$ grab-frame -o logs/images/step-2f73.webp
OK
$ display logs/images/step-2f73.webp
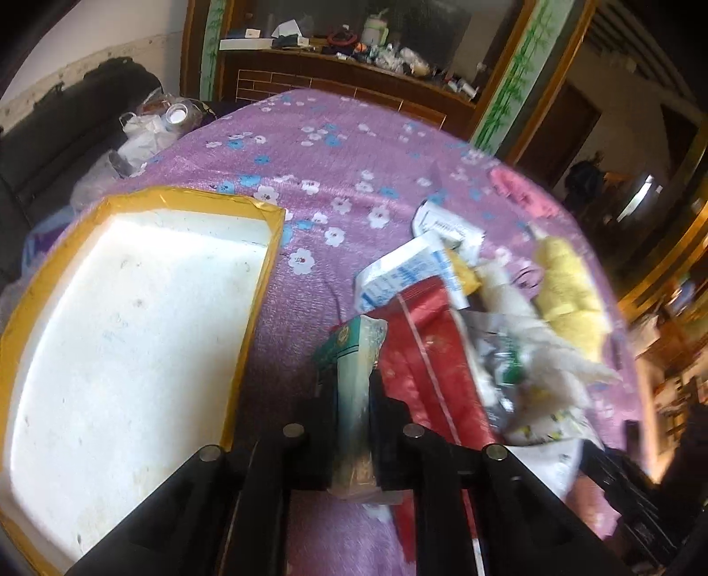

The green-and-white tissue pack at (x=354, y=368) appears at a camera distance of 11 centimeters.
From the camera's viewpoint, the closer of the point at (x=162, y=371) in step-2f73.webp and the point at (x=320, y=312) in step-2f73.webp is the point at (x=162, y=371) in step-2f73.webp.
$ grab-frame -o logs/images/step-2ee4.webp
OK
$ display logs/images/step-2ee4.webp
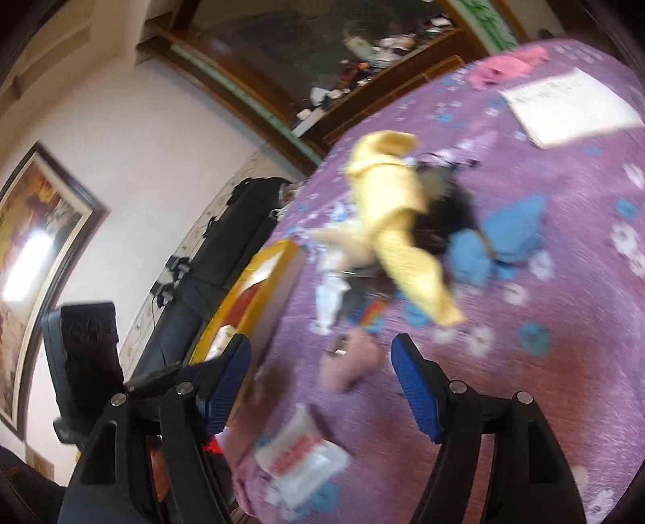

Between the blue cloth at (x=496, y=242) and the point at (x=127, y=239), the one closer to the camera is the blue cloth at (x=496, y=242).
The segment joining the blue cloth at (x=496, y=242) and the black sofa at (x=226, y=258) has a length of 140 centimeters.
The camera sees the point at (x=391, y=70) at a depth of 85 centimeters.
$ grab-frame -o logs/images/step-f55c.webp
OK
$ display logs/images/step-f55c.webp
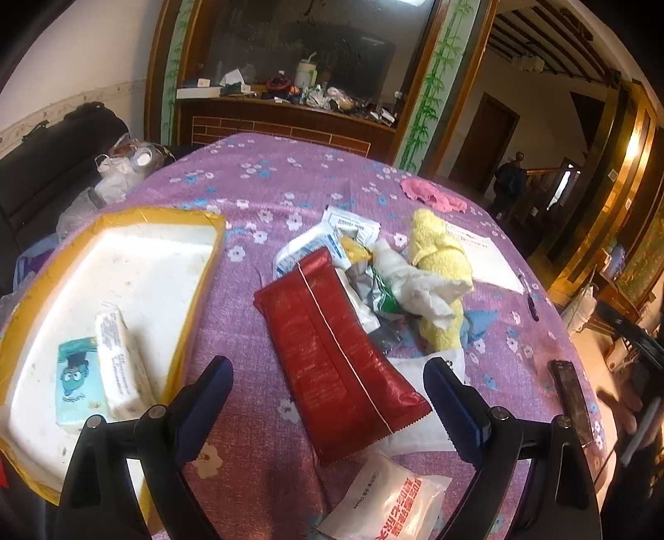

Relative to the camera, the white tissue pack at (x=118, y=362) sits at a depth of 10 centimeters.
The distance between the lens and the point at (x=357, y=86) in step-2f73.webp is 86 centimeters.
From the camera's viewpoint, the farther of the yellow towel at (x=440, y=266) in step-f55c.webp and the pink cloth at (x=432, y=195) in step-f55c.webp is the pink cloth.
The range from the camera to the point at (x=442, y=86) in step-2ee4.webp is 43 centimeters.
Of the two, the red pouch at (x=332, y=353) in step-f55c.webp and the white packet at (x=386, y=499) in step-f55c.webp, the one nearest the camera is the white packet.
